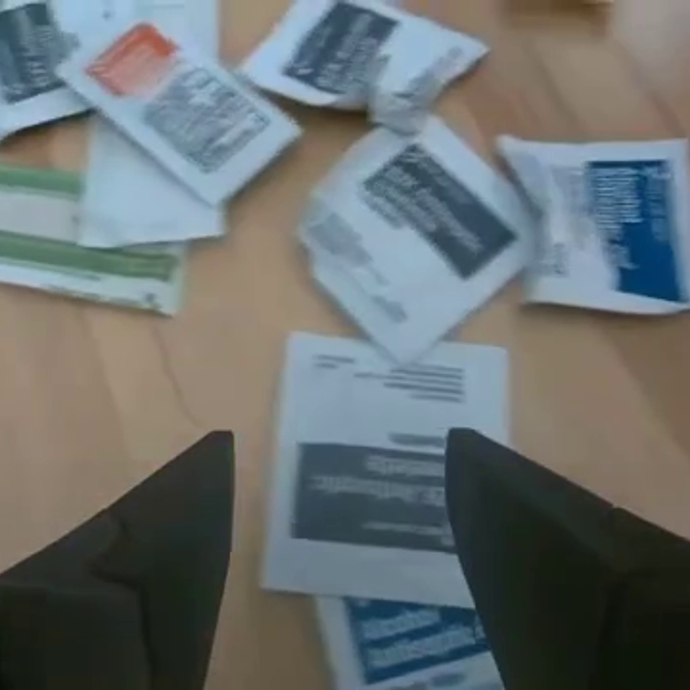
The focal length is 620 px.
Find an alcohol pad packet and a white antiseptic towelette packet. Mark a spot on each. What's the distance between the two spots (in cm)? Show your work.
Alcohol pad packet: at (200, 121), depth ~ 15.9 cm
White antiseptic towelette packet: at (370, 411), depth ~ 13.7 cm
Gap in the image plane ~ 8.3 cm
Depth gap = 15.9 - 13.7 = 2.2 cm
Total distance = sqrt(gap in the image plane**2 + depth gap**2) = sqrt(8.3**2 + 2.2**2) = 8.6 cm
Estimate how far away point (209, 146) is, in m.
0.157
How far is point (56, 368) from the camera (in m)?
0.142
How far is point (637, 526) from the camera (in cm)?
7.0
